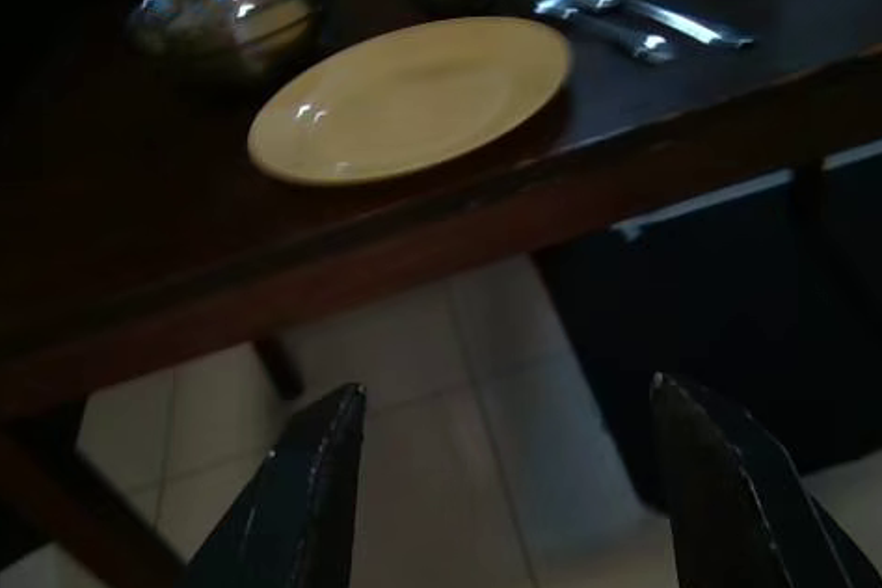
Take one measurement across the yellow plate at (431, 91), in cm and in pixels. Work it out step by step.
Physical size ≈ 20.5 cm
Edge pixels: (251, 156), (566, 43)
Size in pixels = √((566 - 251)² + (156 - 43)²) = 335 px
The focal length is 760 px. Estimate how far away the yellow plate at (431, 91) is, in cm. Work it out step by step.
Depth = focal length × physical size / size in pixels = 760 × 20.5 / 335 = 46.5 cm
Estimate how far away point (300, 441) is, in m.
0.09
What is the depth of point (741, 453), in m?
0.08
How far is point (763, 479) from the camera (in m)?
0.08
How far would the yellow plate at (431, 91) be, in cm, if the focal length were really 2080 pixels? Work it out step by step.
Depth = focal length × physical size / size in pixels = 2080 × 20.5 / 335 = 127.3 cm
